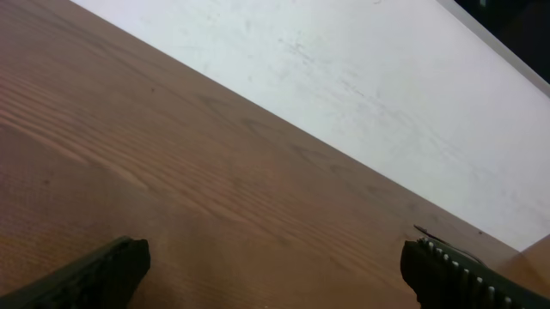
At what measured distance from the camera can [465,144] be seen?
67.2 cm

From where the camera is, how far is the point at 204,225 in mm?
301

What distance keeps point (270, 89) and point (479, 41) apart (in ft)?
1.398

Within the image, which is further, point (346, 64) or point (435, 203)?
point (435, 203)

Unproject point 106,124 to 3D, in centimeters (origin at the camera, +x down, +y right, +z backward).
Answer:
(-3.7, -20.3, -33.2)

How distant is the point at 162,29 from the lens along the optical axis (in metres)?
0.520

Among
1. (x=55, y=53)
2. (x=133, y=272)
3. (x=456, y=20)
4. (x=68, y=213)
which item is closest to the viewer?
(x=133, y=272)

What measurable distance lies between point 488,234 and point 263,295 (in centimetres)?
87.8

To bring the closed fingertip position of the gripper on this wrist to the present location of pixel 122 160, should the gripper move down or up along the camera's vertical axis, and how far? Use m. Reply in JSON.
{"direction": "up", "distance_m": 0.027}

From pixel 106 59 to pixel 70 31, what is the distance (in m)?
0.075

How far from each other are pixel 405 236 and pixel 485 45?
1.357 ft

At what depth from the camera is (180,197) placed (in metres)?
0.309

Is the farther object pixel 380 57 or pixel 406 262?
pixel 380 57

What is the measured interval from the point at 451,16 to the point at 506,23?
123 millimetres

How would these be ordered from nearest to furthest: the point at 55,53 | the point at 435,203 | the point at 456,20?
1. the point at 55,53
2. the point at 456,20
3. the point at 435,203

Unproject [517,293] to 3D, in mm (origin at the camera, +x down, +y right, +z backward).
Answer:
(30, 52, -60)

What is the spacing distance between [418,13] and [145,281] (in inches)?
23.61

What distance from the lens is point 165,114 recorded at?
0.408 meters

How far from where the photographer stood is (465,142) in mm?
669

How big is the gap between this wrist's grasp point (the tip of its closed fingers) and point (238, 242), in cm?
22.6

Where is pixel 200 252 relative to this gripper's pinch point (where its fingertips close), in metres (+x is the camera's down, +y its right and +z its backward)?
(0.063, -0.074, -0.179)

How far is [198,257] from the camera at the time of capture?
0.269m

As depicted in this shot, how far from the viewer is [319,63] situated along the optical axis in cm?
56.0

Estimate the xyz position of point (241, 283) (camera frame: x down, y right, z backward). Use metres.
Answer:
(0.127, -0.034, -0.274)

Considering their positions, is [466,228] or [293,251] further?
[466,228]

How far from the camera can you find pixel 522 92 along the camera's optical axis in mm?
607

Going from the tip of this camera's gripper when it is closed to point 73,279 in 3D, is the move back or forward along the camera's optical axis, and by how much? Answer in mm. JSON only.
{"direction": "back", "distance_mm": 30}
